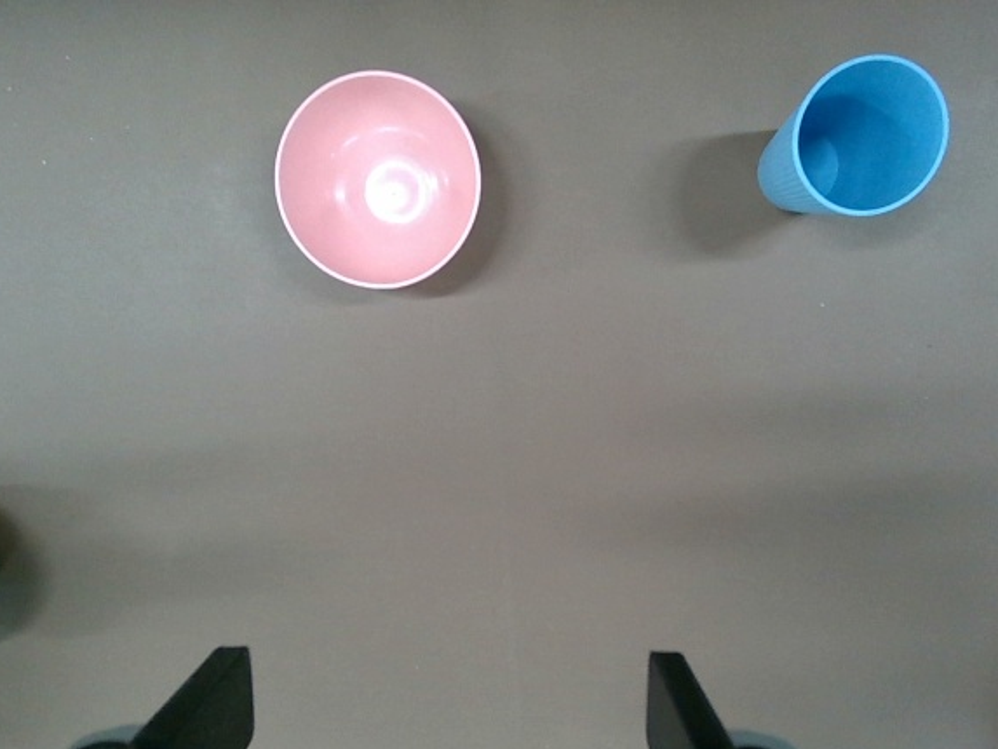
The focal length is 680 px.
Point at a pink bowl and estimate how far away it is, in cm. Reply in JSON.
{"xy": [378, 169], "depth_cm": 47.4}
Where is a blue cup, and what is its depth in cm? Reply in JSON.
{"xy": [863, 143], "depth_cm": 43.0}
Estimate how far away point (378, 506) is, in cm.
53.3
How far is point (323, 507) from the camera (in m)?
0.536
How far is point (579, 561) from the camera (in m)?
0.531
